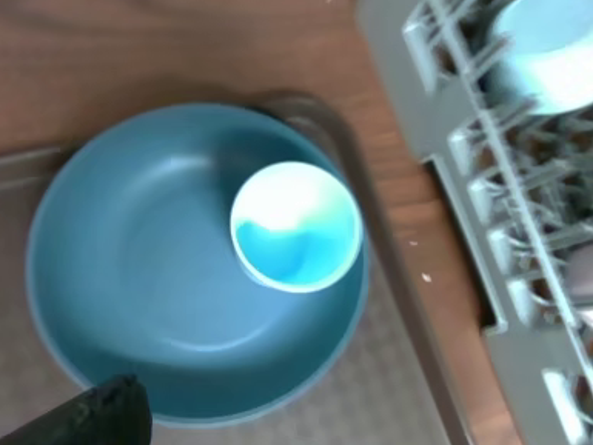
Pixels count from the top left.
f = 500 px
(1) In the picture, do the jaws of the gripper sit to the left or to the right of the light-blue cup at x=298, y=230?
Solution: right
(2) The light-blue cup at x=298, y=230 won't move. To reach it, does the tray at x=370, y=438 go up or down in the image?
Solution: up
